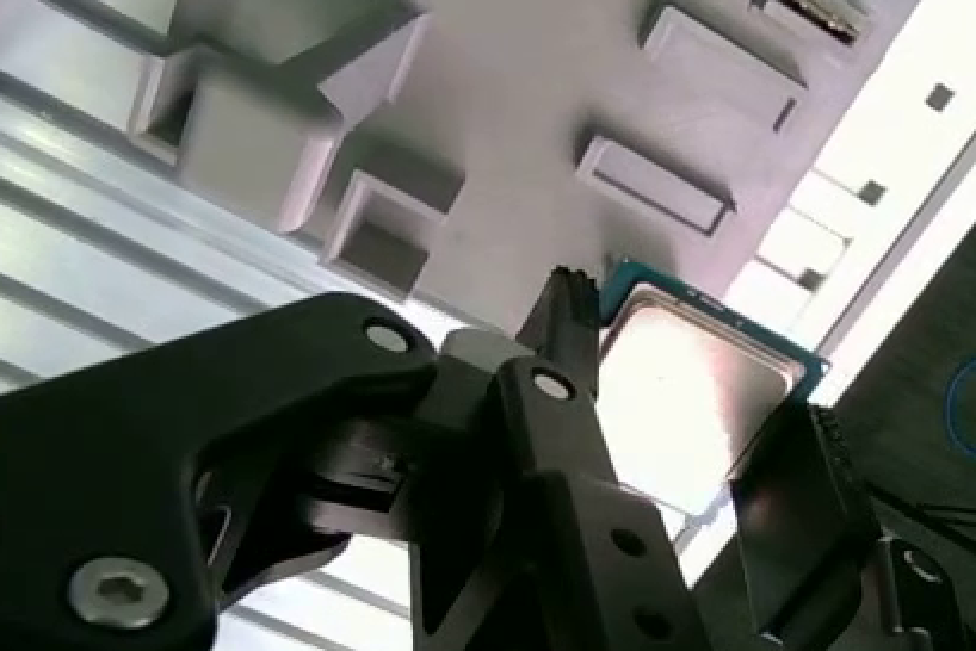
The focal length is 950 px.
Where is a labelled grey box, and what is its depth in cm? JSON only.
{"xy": [726, 72], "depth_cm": 31.8}
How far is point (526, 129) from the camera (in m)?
0.337
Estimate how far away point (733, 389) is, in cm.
16.0
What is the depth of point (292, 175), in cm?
20.6
